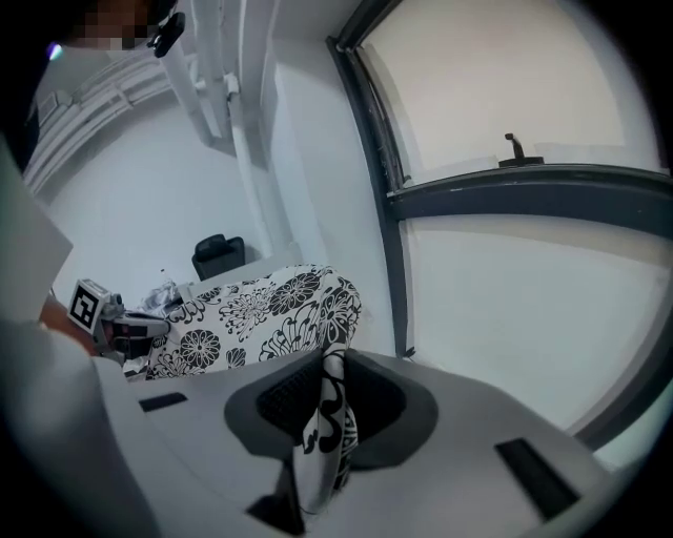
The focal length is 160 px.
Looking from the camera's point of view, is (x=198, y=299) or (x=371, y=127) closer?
(x=198, y=299)

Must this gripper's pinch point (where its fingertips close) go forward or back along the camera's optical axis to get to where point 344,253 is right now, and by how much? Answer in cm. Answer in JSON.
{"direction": "forward", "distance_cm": 51.0}

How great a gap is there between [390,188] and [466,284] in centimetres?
43.9

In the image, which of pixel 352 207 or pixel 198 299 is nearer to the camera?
pixel 198 299

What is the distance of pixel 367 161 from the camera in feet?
1.714

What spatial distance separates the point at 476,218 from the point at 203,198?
1778mm

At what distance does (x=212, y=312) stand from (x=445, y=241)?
65.9 centimetres

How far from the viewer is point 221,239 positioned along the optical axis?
1102 mm

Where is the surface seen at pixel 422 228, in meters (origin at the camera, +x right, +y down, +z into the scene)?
(0.310, -0.152, 0.532)

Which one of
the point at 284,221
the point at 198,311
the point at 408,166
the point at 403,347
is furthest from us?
the point at 284,221

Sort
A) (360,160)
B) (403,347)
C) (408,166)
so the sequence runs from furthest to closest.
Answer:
(403,347), (360,160), (408,166)

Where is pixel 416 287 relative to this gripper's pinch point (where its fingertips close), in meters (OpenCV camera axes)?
(0.368, 0.026, 0.569)

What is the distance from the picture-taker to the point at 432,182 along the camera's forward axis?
0.397 m

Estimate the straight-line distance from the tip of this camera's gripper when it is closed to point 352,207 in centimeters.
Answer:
58.6

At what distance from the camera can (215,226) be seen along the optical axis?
1156mm

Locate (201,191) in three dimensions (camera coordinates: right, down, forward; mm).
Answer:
(-1187, -684, 1049)

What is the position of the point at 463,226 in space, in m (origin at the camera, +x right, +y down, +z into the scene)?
(0.376, -0.131, 0.394)

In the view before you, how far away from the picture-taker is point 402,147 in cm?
42.5

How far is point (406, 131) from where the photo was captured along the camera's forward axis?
1.221 ft

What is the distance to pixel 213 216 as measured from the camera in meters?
1.138

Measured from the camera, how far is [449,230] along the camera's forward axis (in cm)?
44.1

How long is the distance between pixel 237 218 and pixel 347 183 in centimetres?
111.9

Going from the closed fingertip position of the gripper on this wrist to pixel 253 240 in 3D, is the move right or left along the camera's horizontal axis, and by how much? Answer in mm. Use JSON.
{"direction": "left", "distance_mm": 734}

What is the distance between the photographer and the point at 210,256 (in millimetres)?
1088

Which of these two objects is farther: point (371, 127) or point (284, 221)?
point (284, 221)

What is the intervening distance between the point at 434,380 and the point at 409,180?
23.04 inches

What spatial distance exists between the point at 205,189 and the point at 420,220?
1.632 meters
